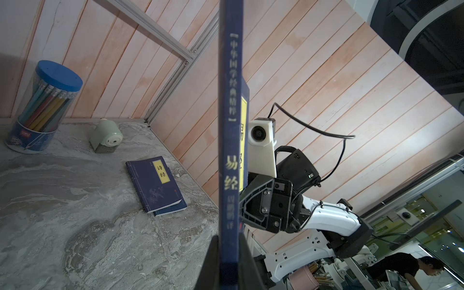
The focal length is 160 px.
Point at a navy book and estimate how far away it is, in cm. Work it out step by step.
Pixel: (157, 187)
Endpoints: (145, 159), (165, 208)
Size in pixels = sqrt((165 - 145)^2 + (208 - 159)^2) = 53 px
Real size ≈ 18.1 cm
Distance = focal length * real size / size in pixels = 160 * 18.1 / 53 = 54.6 cm
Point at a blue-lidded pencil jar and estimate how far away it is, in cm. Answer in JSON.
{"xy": [55, 83], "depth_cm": 30.9}
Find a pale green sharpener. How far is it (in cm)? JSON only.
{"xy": [107, 135], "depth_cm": 47.7}
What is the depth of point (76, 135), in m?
0.49
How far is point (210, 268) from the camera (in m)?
0.07
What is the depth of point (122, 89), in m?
0.62
